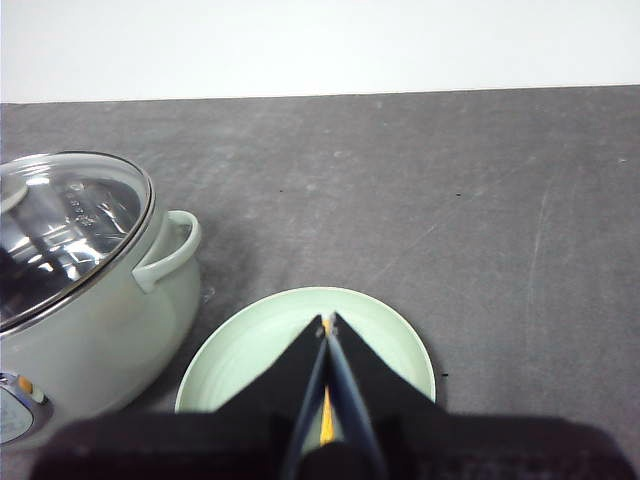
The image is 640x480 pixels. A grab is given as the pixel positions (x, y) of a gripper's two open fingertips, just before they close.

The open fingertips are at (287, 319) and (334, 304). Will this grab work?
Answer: No

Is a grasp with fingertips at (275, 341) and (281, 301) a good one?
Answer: No

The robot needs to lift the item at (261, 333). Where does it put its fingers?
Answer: [[327, 282], [329, 334]]

